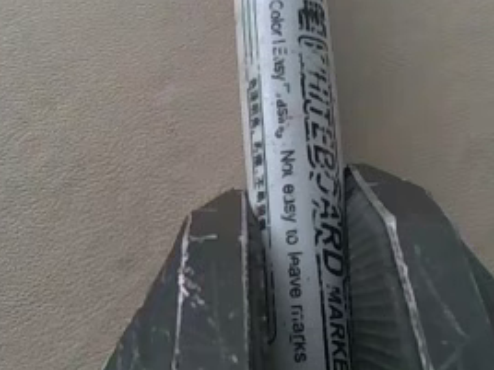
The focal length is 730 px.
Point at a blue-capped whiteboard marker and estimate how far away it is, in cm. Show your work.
Position in the image: (284, 41)
Edges: (247, 182), (343, 176)
Span in pixels = √((343 − 247)² + (182 − 176)²) = 96 px
Actual span ≈ 1.3 cm
Depth = focal length × actual span / span in pixels = 730 × 1.3 / 96 = 9.9 cm
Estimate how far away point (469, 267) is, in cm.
7.1
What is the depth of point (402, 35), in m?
0.121
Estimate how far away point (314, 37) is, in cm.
10.3
